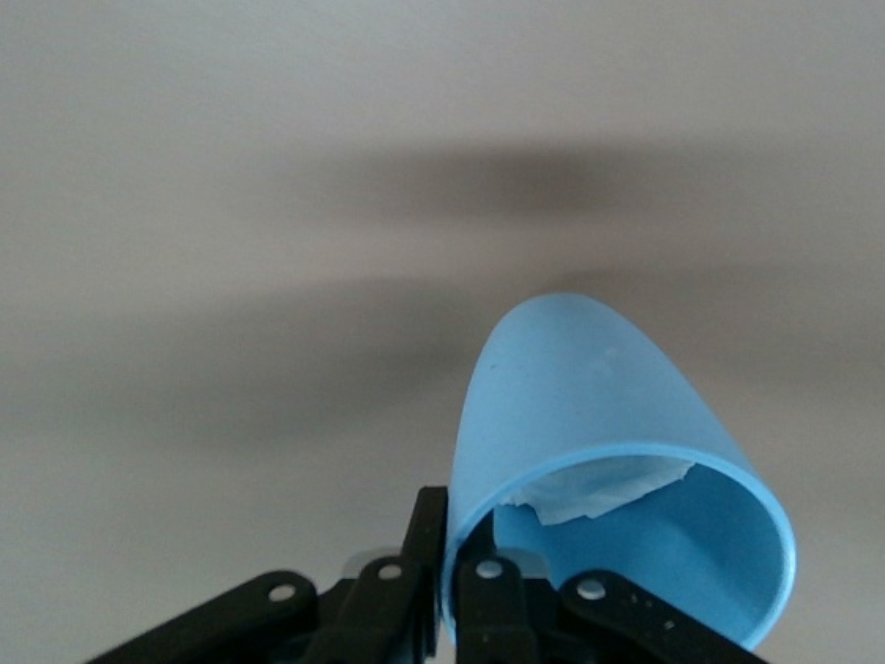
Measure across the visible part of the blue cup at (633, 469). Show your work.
Physical span ≈ 6.8 cm
Edge pixels: (455, 462), (757, 475)
Span in the image = √((757 - 455)² + (475 - 462)²) = 302 px
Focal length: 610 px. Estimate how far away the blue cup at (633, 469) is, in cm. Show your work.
Distance from the camera = focal length × physical span / span in the image = 610 × 6.8 / 302 = 13.7 cm
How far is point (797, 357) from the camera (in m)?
0.308
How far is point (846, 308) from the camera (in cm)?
30.0
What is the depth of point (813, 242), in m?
0.285
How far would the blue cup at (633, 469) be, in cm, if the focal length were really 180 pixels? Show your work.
Distance from the camera = focal length × physical span / span in the image = 180 × 6.8 / 302 = 4.1 cm
